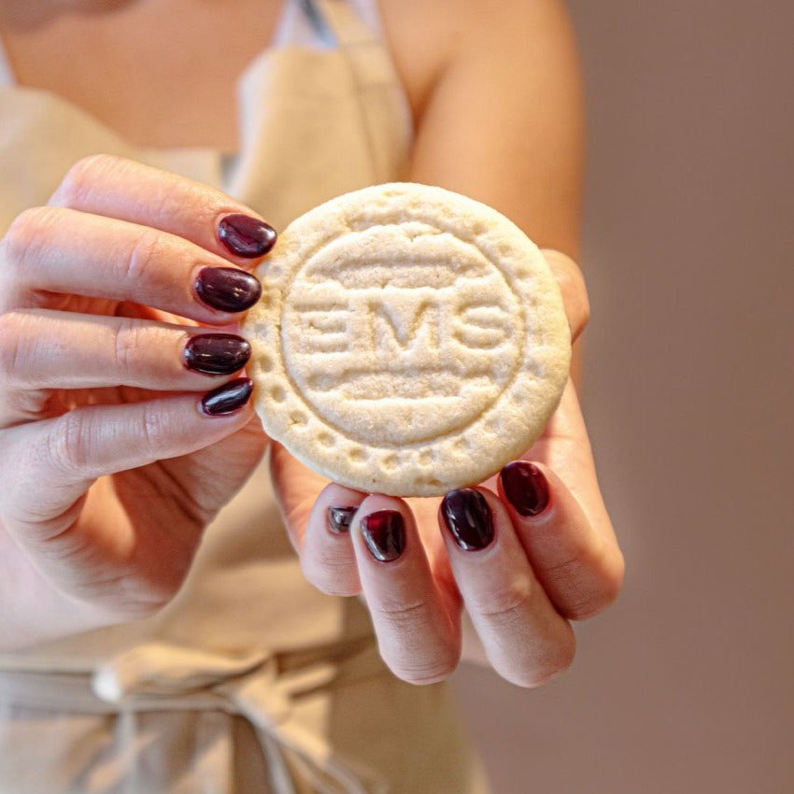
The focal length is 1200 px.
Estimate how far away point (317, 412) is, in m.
0.260
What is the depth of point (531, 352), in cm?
26.0
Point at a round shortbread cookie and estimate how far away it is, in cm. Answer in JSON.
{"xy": [405, 340], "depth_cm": 25.9}
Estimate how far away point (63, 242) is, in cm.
25.3
